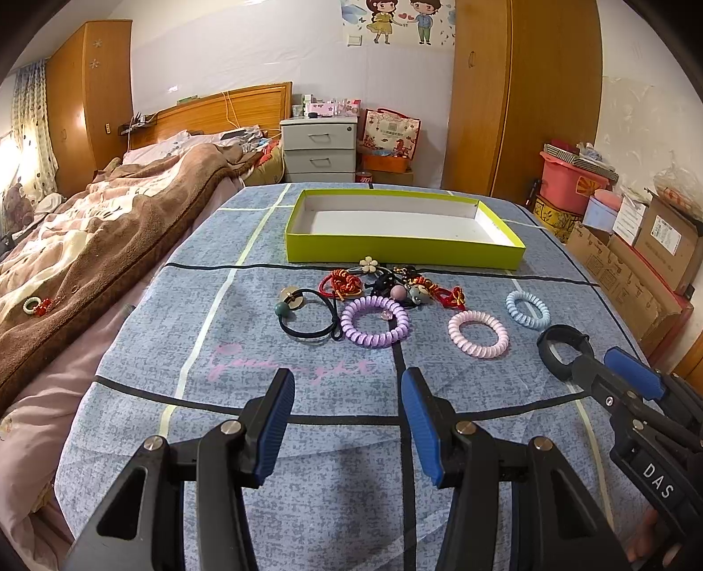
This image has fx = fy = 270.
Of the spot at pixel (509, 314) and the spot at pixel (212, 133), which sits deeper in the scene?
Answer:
the spot at pixel (212, 133)
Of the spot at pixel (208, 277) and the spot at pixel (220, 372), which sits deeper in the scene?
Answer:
the spot at pixel (208, 277)
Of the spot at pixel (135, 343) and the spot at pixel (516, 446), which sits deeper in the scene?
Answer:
the spot at pixel (135, 343)
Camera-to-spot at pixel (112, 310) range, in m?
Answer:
0.364 meters
